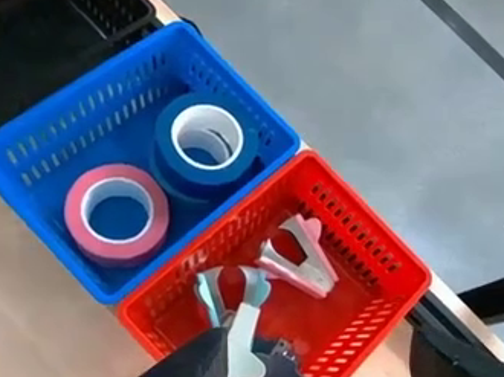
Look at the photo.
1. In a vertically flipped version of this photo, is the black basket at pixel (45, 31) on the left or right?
left
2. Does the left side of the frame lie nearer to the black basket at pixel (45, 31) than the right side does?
yes
